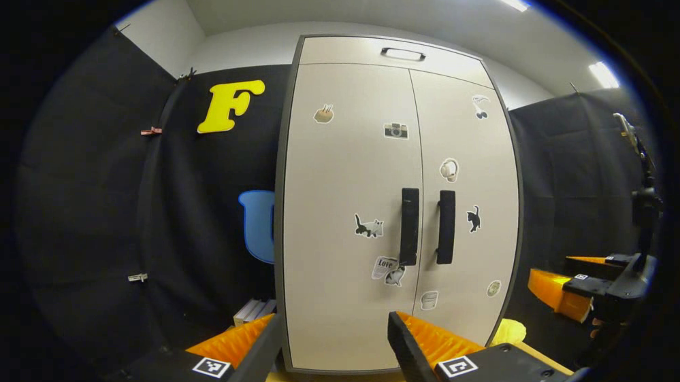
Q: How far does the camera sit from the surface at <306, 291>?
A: 0.367 m
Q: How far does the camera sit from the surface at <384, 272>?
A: 0.372 m
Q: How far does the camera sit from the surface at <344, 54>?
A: 0.440 m
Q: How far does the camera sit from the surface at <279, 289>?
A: 0.366 m
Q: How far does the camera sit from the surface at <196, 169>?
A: 0.762 m
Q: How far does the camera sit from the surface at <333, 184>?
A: 0.393 m
